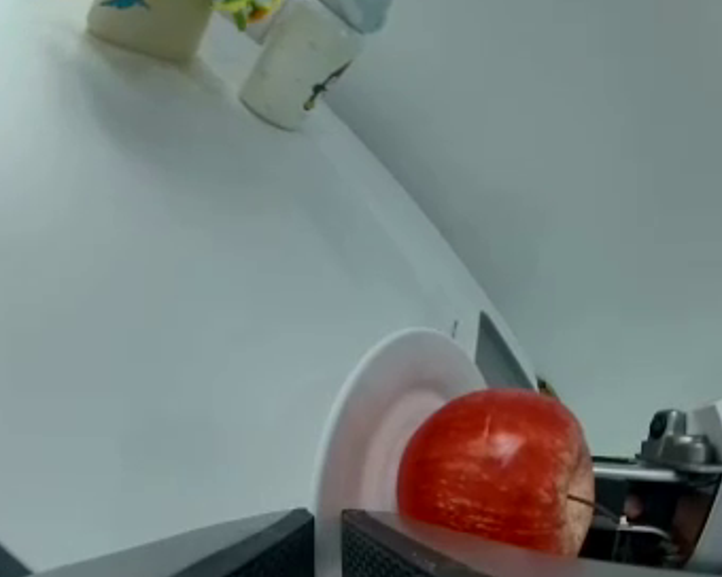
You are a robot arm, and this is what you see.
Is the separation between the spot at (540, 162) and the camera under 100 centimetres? yes
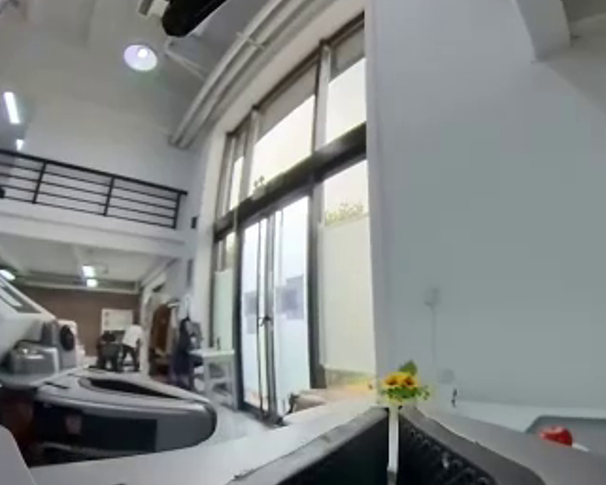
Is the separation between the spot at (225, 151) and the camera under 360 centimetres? no
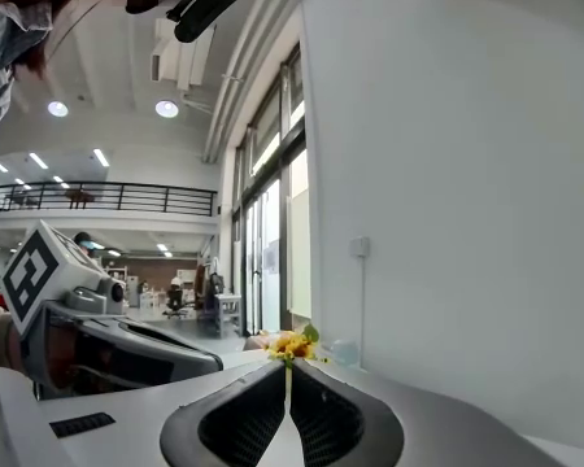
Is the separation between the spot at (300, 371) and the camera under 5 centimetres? no
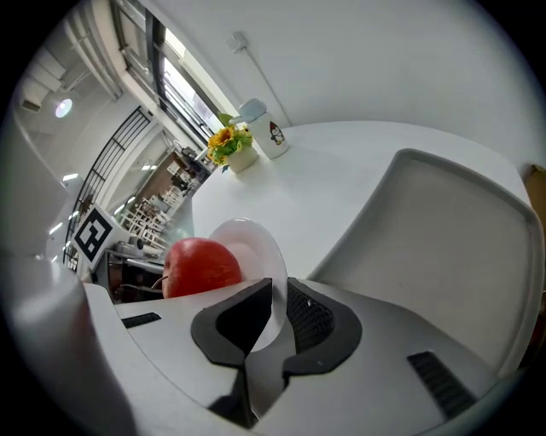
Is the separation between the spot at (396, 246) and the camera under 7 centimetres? no
